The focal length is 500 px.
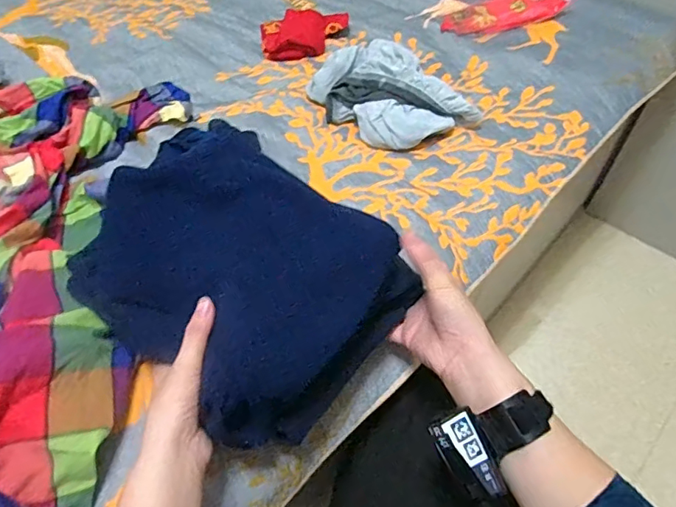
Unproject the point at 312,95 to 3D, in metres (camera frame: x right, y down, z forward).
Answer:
(-0.042, -0.251, 0.782)

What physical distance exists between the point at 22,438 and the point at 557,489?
446mm

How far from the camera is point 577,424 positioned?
1.005m

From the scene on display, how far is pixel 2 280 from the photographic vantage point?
0.490 m

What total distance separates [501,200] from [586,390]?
0.586 m

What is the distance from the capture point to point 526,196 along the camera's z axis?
66.9 cm

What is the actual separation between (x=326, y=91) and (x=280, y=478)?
0.545 m

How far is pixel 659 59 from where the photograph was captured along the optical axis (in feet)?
2.723

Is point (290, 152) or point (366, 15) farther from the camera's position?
point (366, 15)

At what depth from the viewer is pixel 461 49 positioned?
0.858 meters

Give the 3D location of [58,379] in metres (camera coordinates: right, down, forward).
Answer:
(-0.255, 0.115, 0.449)

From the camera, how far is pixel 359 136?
2.402 feet

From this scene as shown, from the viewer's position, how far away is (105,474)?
0.448 metres

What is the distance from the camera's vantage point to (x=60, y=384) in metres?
0.449

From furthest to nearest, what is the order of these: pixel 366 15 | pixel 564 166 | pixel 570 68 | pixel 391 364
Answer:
pixel 366 15
pixel 570 68
pixel 564 166
pixel 391 364

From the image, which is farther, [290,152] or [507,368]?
[290,152]

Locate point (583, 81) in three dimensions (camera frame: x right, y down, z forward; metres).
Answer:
(0.381, -0.270, 0.797)

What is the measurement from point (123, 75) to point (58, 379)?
0.583 m

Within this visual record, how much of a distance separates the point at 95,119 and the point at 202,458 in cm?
49.5

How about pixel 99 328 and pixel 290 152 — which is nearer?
pixel 99 328

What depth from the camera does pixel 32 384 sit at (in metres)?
0.426

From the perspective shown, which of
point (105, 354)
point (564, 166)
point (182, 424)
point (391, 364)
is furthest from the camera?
point (564, 166)

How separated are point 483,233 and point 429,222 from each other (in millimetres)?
69
